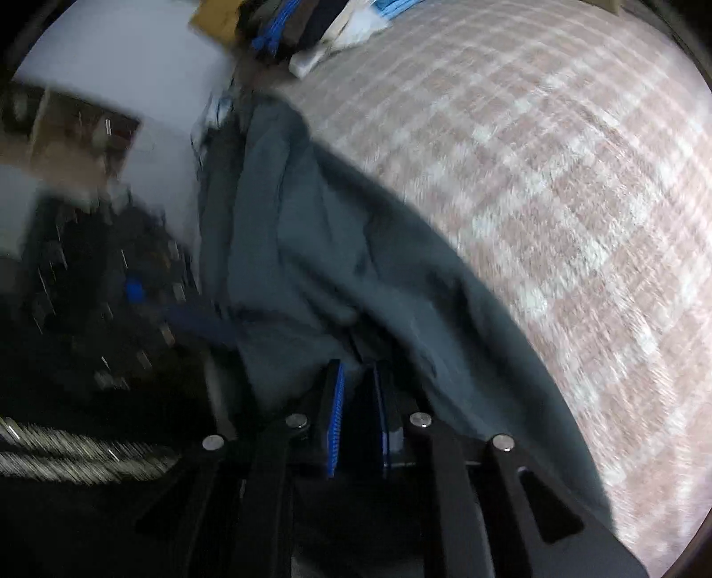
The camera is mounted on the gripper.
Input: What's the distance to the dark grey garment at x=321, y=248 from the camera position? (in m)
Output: About 0.139 metres
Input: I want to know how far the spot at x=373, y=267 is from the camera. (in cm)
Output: About 13.0 centimetres
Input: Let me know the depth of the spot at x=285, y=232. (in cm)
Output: About 14.9 centimetres
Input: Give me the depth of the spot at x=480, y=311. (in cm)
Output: About 10.0 centimetres
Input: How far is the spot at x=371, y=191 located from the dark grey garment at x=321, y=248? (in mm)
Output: About 45 millimetres
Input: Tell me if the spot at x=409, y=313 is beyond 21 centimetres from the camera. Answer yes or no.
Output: No
